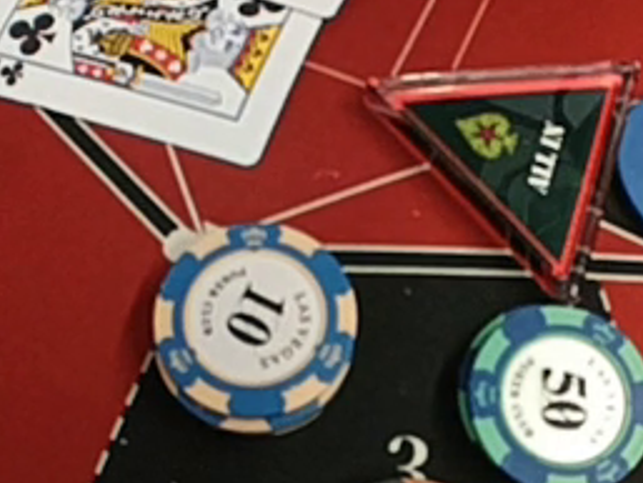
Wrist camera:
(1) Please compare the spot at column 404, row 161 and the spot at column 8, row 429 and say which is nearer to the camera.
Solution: The spot at column 8, row 429, it seems.
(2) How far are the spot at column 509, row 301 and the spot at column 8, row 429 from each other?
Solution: 4.4 inches
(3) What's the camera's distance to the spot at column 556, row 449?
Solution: 6.2 inches.
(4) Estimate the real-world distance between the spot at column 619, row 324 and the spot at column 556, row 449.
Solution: Best guess: 1.5 inches.
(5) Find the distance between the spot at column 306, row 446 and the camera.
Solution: Somewhere near 6.6 inches.
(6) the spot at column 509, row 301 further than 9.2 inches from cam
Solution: Nope
